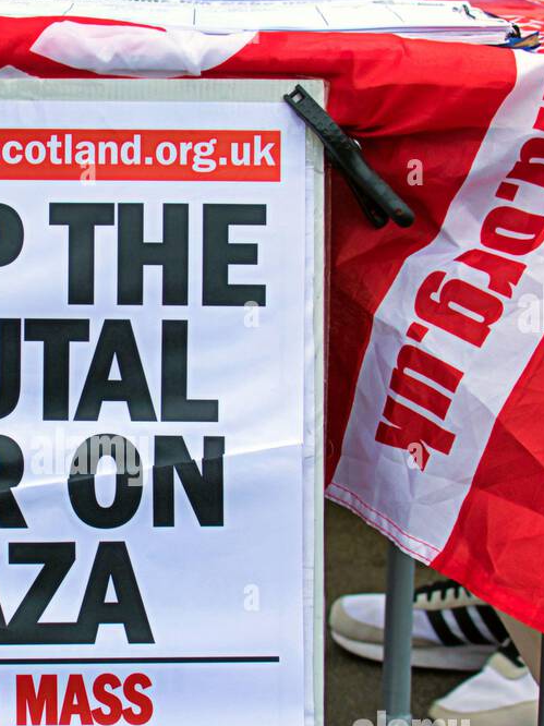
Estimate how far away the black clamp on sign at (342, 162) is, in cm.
145.6
